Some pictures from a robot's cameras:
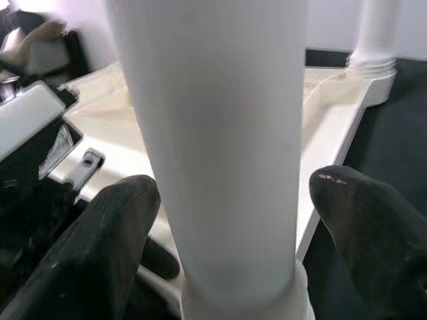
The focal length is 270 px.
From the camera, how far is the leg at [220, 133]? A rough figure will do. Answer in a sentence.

The range from the camera to the leg at [220, 133] is 6 cm.

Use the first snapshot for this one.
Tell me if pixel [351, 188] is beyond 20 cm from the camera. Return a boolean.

False

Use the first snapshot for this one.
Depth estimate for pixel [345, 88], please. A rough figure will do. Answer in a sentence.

Relative to the camera, pixel [345, 88] sits at a depth of 34 cm.

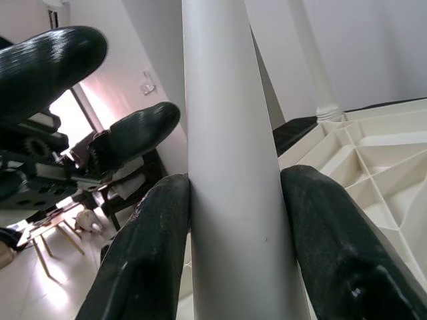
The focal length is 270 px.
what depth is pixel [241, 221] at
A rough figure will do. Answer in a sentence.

The depth of pixel [241, 221] is 8 cm.

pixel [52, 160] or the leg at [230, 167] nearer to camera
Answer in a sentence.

Depth-wise, of pixel [52, 160] and the leg at [230, 167], the nearer is the leg at [230, 167].

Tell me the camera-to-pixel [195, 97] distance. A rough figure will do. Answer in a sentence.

In this image, the depth of pixel [195, 97] is roughly 10 cm.

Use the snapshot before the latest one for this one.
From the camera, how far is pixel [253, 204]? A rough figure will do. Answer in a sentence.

The estimated depth of pixel [253, 204] from the camera is 6 cm.

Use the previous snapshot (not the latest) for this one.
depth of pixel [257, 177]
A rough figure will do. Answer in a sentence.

Pixel [257, 177] lies at roughly 6 cm from the camera.

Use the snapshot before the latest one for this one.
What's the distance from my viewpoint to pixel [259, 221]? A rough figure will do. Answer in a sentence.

In camera coordinates, pixel [259, 221] has a depth of 7 cm.

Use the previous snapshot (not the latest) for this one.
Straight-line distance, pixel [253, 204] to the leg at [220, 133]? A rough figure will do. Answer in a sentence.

The Euclidean distance from pixel [253, 204] to the leg at [220, 133] measures 2 cm.

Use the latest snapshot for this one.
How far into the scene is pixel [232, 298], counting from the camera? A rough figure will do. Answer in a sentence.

Relative to the camera, pixel [232, 298] sits at a depth of 7 cm.

